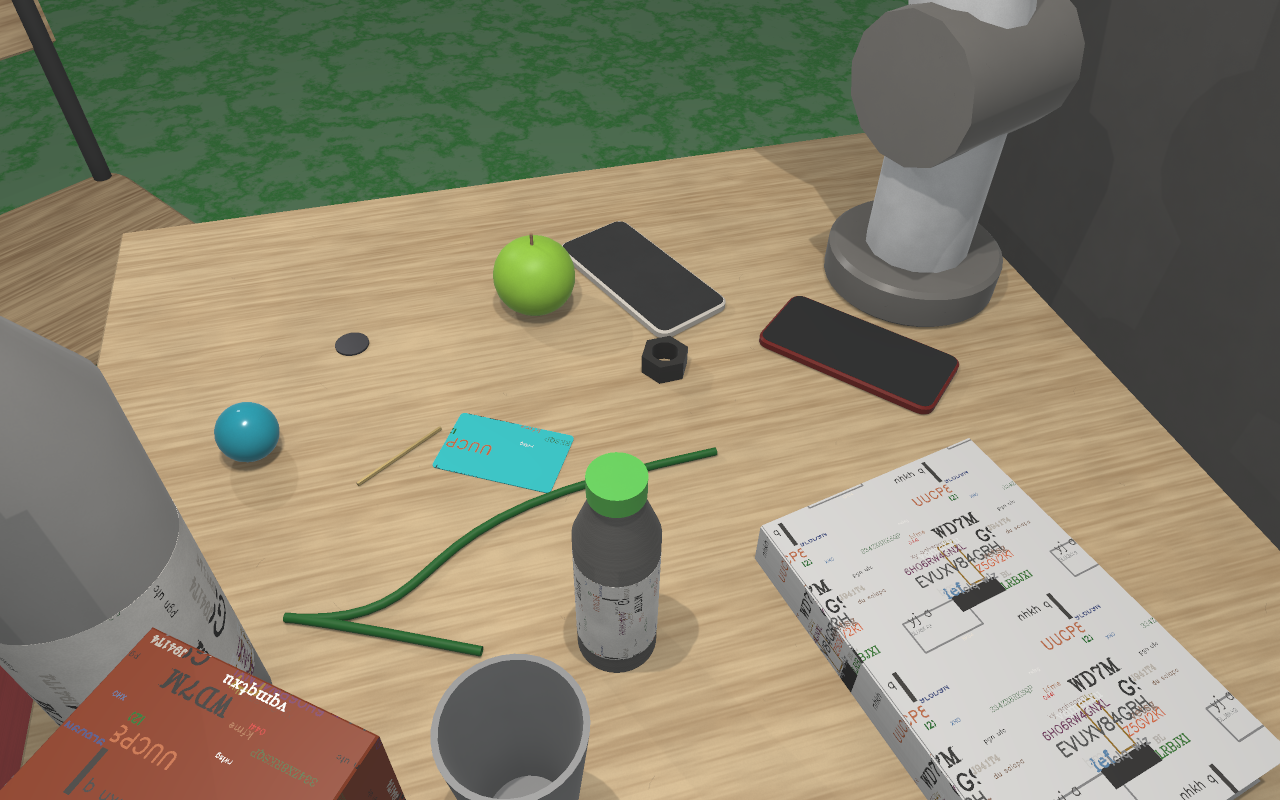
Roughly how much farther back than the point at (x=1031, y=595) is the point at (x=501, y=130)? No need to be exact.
about 206 cm

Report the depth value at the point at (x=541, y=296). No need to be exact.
about 70 cm

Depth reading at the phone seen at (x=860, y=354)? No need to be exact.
about 70 cm

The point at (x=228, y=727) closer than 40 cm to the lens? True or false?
true

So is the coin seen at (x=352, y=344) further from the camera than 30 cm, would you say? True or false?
true

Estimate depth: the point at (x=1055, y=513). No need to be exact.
about 61 cm

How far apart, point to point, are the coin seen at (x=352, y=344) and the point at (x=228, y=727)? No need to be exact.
about 44 cm

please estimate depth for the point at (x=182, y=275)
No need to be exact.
about 77 cm

